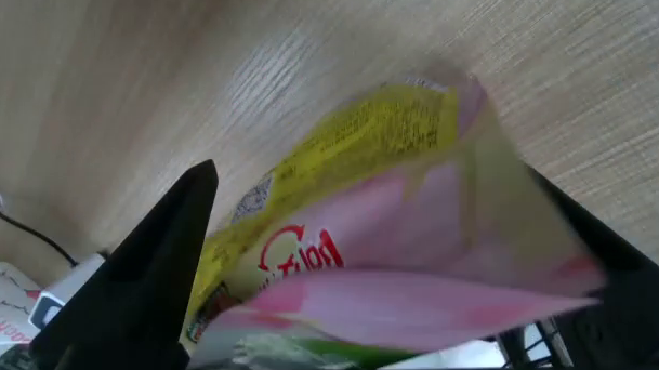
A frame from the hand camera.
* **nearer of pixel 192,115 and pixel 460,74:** pixel 460,74
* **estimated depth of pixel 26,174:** 38.8 cm
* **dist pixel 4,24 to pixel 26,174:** 16.4 cm
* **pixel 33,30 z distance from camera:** 29.2 cm
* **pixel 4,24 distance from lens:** 30.2 cm
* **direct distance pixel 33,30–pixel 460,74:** 34.0 cm
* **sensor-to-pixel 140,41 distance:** 25.3 cm
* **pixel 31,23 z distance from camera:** 28.9 cm
